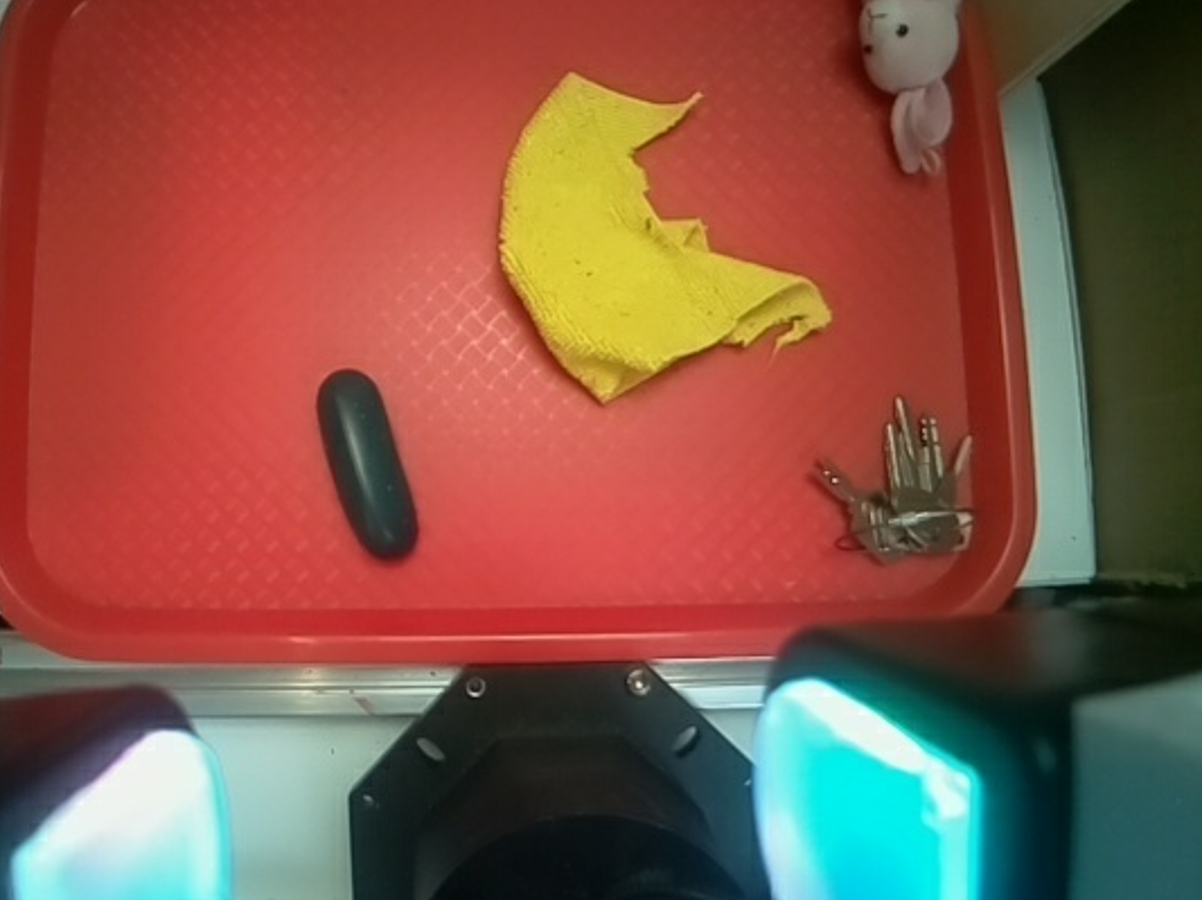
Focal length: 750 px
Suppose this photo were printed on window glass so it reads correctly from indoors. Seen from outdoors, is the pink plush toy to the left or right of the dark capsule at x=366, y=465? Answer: left
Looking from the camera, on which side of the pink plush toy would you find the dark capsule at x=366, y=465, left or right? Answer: left
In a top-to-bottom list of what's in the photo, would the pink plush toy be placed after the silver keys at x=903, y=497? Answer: no
